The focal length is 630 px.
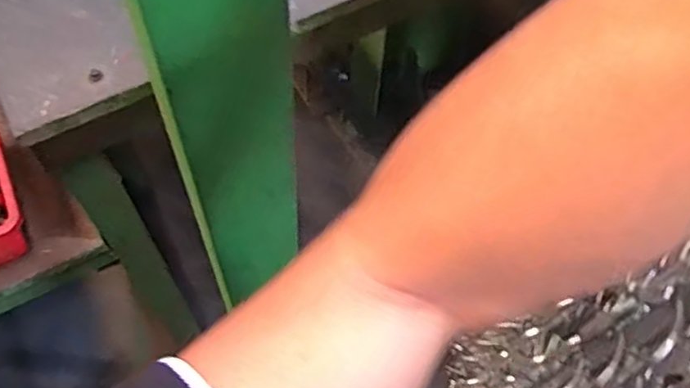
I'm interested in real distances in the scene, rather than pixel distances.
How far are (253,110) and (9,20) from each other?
0.384m

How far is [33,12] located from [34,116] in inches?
5.68

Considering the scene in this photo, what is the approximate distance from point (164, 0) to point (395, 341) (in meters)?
0.187

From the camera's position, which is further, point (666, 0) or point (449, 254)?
point (449, 254)

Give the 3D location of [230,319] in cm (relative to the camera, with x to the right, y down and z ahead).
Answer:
(-4.4, 4.8, 24.0)

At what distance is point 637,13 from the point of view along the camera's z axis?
0.506 feet

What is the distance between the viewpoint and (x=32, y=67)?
587 millimetres

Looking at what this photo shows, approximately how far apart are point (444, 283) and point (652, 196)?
67mm

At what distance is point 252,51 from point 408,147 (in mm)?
159

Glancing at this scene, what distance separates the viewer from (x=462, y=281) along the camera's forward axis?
0.697 feet

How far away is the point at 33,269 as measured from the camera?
29.19 inches

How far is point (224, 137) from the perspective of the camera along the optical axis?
15.72 inches

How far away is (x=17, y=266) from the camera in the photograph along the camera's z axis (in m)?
0.729

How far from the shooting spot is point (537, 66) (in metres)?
0.175

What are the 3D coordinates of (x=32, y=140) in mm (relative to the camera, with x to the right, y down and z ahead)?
(-287, -50, 555)

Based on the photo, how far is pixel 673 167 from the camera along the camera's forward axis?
165mm

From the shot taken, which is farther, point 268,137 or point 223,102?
point 268,137

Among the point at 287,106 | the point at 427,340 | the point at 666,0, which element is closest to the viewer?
the point at 666,0

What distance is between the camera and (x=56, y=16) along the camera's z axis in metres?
0.613

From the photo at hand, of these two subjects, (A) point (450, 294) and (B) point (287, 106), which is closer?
(A) point (450, 294)

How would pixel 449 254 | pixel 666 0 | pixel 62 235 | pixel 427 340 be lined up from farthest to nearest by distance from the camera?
pixel 62 235 → pixel 427 340 → pixel 449 254 → pixel 666 0

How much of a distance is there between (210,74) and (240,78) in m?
0.021

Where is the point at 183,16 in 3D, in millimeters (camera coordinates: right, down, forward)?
(-79, -86, 301)
